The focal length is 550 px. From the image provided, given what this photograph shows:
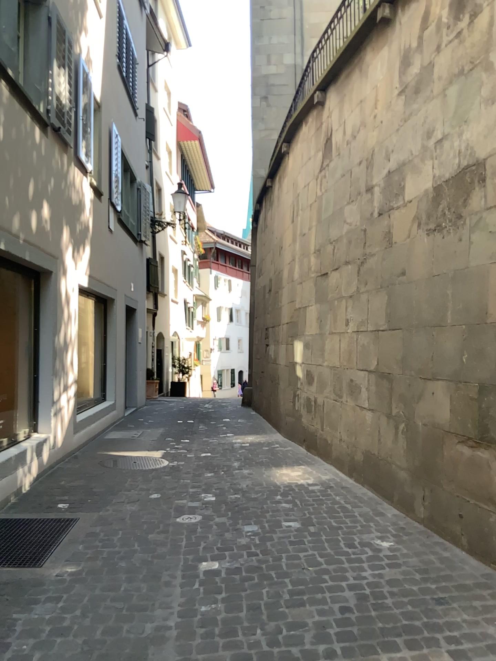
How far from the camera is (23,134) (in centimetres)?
484

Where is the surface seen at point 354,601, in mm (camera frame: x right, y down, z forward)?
(513, 1336, 2691)

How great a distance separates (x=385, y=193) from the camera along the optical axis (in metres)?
4.65

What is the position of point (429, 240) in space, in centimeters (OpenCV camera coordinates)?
(126, -62, 387)

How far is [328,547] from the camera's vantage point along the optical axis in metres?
3.39

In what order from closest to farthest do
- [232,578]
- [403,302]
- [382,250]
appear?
1. [232,578]
2. [403,302]
3. [382,250]

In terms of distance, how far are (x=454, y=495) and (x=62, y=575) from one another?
2.37 m

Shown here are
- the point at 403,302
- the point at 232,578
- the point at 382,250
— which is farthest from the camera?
the point at 382,250

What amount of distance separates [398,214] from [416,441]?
5.81 feet

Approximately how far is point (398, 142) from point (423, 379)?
1.95 metres

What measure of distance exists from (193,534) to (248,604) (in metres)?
1.05

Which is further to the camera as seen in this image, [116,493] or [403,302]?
[116,493]

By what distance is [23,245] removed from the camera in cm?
476

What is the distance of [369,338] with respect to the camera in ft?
15.9

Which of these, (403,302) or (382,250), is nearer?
(403,302)

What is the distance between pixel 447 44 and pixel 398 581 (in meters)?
3.41

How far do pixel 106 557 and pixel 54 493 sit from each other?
1572 millimetres

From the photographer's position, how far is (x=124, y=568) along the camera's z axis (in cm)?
319

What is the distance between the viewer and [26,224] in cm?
486

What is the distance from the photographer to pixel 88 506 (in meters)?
4.36

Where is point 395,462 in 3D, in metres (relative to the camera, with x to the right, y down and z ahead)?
(1.13, 1.03, 4.25)

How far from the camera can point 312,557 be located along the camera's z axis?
3238mm
